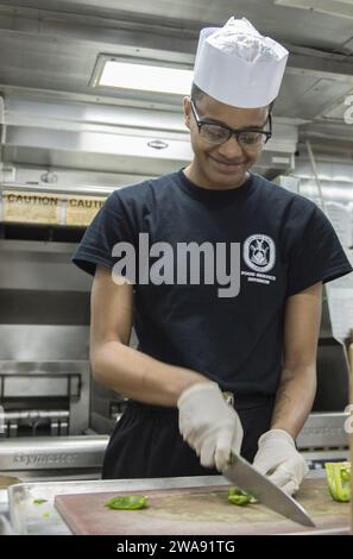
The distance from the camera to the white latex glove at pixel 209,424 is 5.5 feet.
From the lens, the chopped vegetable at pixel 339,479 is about 5.3 feet away.
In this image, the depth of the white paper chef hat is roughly 6.6 feet.
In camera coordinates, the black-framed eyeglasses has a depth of 6.2 feet.
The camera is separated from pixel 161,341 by 6.4 feet.
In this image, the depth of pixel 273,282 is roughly 6.5 feet.
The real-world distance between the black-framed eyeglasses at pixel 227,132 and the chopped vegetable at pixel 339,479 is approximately 2.4 feet.
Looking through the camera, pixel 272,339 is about 6.4 feet away.
